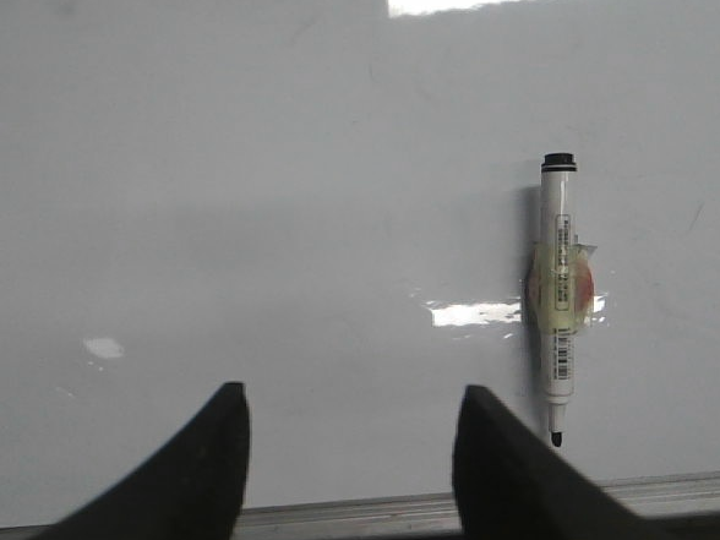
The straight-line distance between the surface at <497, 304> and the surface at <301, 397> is 0.111 metres.
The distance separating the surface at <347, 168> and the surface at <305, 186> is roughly 0.024 metres.
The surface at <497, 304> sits 0.308 metres from the camera.
